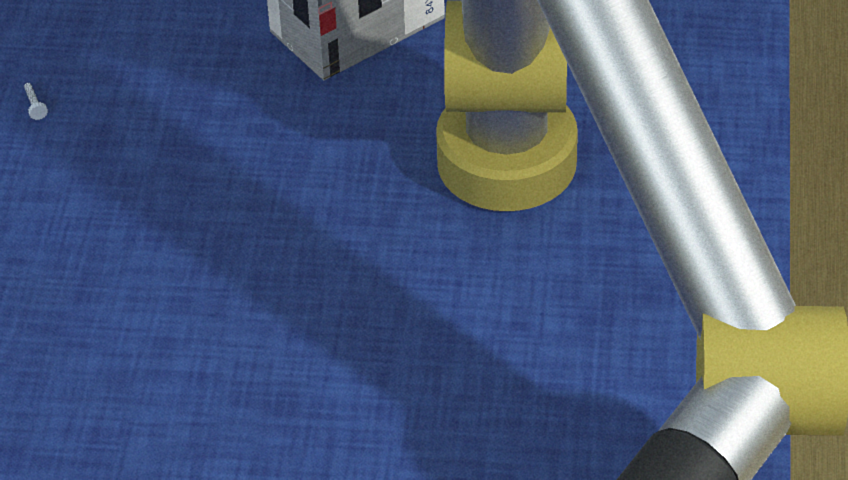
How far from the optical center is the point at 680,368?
56.22 inches

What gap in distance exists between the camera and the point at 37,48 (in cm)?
163.8

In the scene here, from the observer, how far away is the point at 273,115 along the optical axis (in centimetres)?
158.6

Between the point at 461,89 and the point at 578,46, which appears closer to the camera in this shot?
the point at 578,46

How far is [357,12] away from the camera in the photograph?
1.59 meters

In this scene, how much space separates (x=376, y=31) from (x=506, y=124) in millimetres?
163

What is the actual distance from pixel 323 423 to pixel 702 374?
0.856 feet

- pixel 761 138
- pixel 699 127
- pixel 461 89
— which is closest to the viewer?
pixel 699 127

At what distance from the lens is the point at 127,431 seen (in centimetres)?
140.7

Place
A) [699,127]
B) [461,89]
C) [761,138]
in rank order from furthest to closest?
[761,138] → [461,89] → [699,127]

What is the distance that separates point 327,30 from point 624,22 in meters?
0.38

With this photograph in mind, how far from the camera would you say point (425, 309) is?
1.47 meters

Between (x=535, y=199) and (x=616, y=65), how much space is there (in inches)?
10.99

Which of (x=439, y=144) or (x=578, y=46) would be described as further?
(x=439, y=144)

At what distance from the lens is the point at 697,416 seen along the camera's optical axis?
1215mm

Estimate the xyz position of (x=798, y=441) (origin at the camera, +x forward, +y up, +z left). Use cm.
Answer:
(224.8, -18.5, -34.3)

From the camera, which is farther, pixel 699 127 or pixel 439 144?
pixel 439 144

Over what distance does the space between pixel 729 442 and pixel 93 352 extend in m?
0.42

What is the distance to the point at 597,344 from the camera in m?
1.44

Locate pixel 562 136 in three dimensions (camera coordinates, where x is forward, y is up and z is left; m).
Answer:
(1.515, 0.064, -0.085)

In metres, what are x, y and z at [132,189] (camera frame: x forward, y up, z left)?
(1.543, 0.032, 0.183)

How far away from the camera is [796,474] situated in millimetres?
2222

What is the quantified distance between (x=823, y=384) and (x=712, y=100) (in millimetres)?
394
